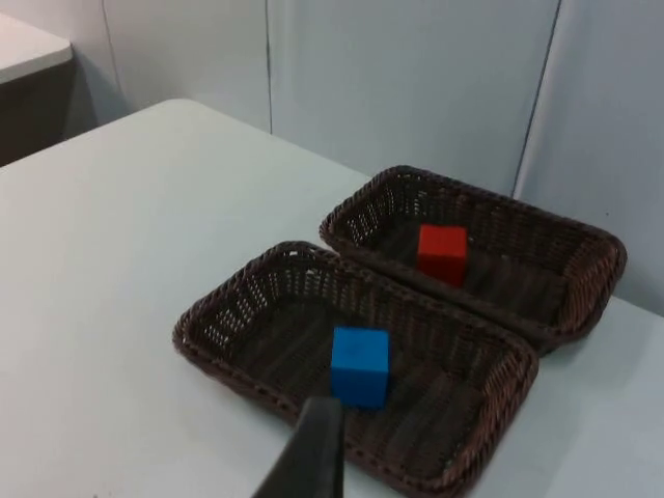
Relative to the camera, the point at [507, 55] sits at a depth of 68.5 cm.
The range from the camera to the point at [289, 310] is 65.8 cm.
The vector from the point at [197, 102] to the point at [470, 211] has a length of 54.8 cm.
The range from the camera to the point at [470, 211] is 74.7 cm.
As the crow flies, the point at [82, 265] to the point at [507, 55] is 52.9 cm.
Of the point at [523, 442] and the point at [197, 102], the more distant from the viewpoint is the point at [197, 102].
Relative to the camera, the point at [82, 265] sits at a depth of 73.5 cm.
